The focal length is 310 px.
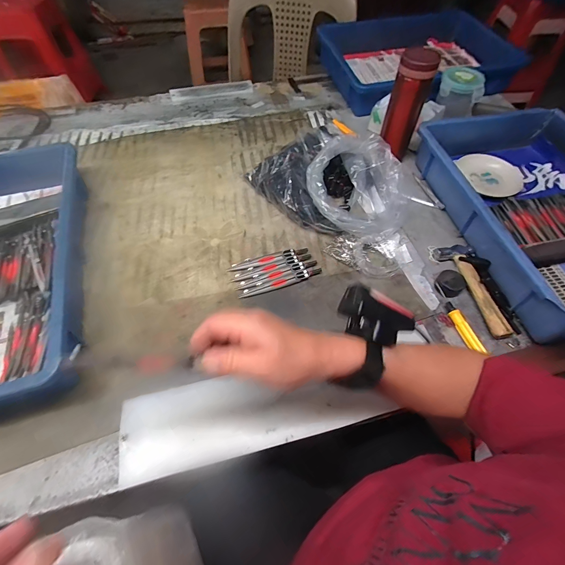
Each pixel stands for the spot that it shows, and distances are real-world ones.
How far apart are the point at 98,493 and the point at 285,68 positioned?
1.234 m

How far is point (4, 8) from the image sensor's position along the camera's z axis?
1.462 m

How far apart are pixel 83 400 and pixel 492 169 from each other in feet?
2.618

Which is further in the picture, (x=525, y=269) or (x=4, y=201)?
(x=4, y=201)

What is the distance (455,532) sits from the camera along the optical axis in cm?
20.5

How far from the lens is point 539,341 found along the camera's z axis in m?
0.418

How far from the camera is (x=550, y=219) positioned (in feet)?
1.680

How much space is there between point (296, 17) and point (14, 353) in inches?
44.69

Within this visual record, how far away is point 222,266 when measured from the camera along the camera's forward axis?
49.7cm

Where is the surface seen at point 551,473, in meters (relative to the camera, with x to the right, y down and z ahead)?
(0.175, 0.124, 0.202)

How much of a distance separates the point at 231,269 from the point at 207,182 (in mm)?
218

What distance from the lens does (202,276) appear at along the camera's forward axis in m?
0.487

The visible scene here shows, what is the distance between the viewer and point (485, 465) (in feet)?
0.837

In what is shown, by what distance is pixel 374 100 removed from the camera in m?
0.652

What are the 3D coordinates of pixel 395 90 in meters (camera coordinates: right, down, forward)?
(0.197, -0.334, 0.542)

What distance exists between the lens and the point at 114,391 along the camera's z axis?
38.6 cm

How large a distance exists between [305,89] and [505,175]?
1.666ft

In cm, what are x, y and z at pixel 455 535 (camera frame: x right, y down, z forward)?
(11.3, 16.5, 20.3)

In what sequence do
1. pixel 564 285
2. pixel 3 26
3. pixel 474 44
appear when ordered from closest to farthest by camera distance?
pixel 564 285 < pixel 474 44 < pixel 3 26

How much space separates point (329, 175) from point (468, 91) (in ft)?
1.082

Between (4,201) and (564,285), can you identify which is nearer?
(564,285)

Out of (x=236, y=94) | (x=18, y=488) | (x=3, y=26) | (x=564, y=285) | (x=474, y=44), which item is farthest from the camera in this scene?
(x=3, y=26)

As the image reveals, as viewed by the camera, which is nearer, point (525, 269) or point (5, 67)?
point (525, 269)
